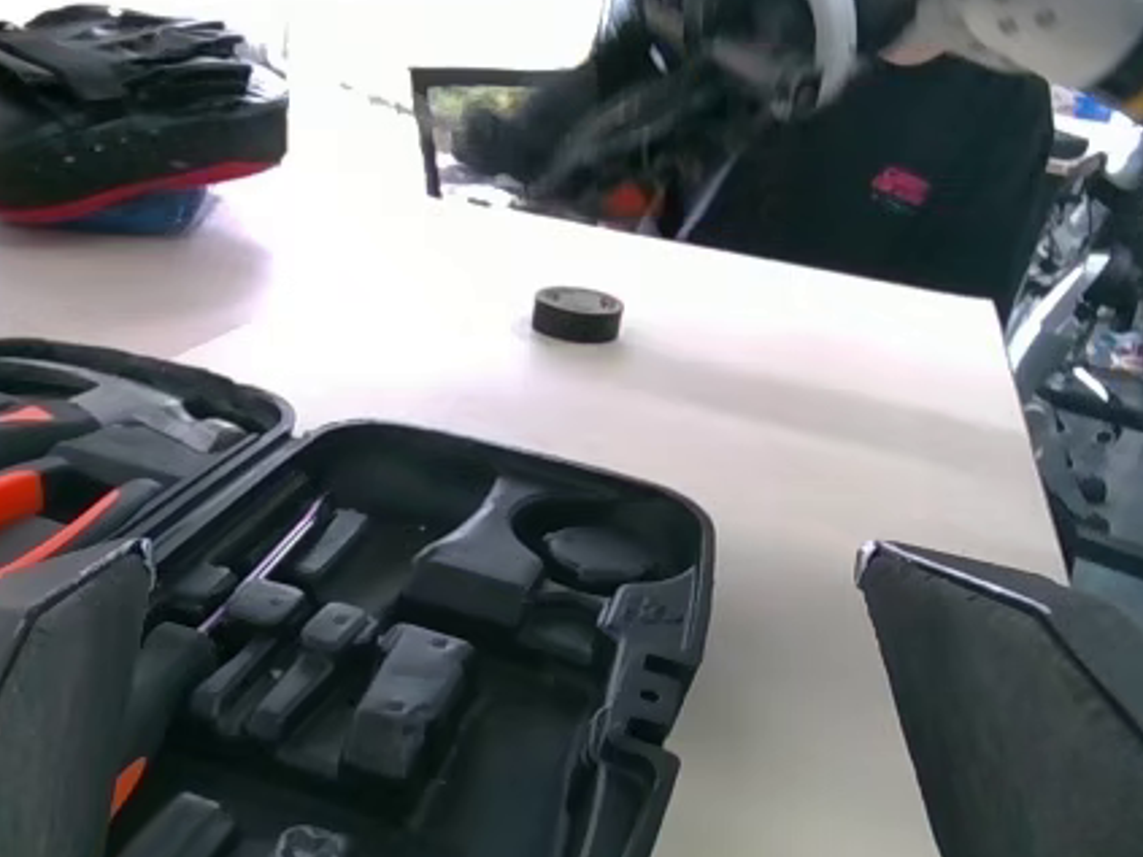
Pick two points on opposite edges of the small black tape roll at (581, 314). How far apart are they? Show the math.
Actual size ≈ 4.6 cm
Endpoints: (534, 310), (620, 319)
Size in pixels = √((620 - 534)² + (319 - 310)²) = 86 px
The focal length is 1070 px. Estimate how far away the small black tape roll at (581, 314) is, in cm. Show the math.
Distance = focal length × actual size / size in pixels = 1070 × 4.6 / 86 = 57.2 cm
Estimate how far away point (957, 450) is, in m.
0.47
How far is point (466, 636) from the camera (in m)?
0.29
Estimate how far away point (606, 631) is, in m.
0.28
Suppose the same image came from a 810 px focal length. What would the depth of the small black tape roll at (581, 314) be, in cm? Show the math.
Distance = focal length × actual size / size in pixels = 810 × 4.6 / 86 = 43.3 cm
